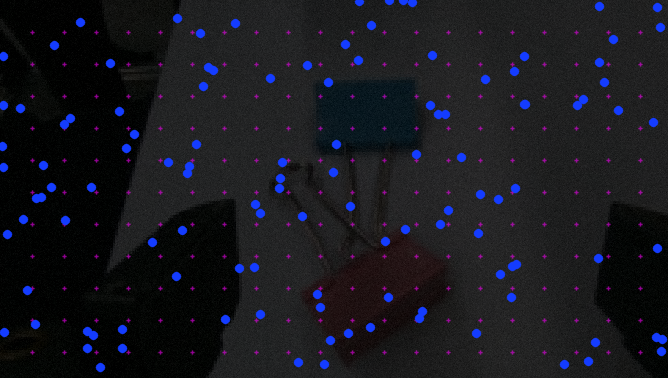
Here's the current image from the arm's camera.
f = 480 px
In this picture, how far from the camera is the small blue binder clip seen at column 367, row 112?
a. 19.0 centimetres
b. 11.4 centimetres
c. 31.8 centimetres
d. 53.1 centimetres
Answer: a
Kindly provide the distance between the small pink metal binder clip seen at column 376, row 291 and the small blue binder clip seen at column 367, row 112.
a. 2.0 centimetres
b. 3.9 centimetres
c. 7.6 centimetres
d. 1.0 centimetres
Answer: c
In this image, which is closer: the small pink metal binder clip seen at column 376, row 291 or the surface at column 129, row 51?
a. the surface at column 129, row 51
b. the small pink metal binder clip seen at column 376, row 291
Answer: b
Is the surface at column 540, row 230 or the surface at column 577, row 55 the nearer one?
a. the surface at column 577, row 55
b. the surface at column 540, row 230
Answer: b
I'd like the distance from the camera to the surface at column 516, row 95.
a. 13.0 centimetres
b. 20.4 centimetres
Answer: b
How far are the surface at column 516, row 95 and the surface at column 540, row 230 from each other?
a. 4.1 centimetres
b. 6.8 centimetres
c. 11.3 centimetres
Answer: b
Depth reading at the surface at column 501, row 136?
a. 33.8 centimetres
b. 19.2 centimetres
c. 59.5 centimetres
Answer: b
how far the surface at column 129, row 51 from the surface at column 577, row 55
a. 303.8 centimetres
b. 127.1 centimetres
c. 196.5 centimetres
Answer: b
